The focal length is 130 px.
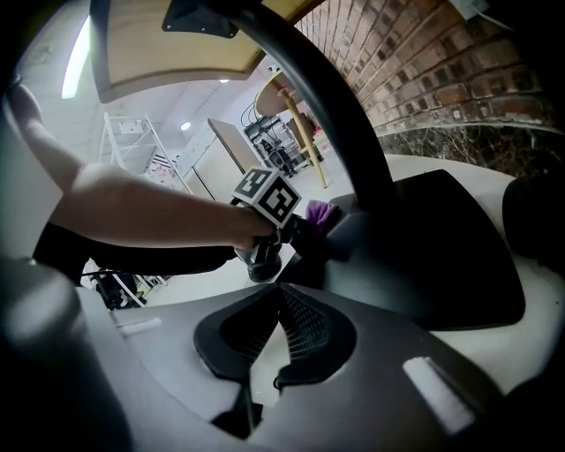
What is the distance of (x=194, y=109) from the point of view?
3098 mm

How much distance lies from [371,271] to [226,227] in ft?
0.702

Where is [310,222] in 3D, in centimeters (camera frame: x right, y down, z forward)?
(6.6, 0.0, 30.6)

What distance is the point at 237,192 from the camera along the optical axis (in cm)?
18.9

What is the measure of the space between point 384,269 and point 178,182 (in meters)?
1.865

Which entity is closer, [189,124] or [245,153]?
[245,153]

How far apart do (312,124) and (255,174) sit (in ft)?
8.929

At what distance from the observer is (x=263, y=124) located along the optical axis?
12.270 ft

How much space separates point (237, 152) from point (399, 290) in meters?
2.695

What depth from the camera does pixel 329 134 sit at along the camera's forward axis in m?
0.188

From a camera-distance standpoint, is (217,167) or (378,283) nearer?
(378,283)

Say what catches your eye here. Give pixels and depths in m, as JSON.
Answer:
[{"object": "cloth", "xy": [320, 213], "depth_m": 0.307}, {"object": "leg", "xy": [327, 106], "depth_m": 0.157}]

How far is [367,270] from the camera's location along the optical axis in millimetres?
170

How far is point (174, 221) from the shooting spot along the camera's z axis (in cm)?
12.9

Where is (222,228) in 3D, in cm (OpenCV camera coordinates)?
(-7.9, 0.9, 17.1)

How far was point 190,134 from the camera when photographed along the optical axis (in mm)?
3651

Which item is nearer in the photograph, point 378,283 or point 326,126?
point 378,283

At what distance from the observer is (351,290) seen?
16.5 cm
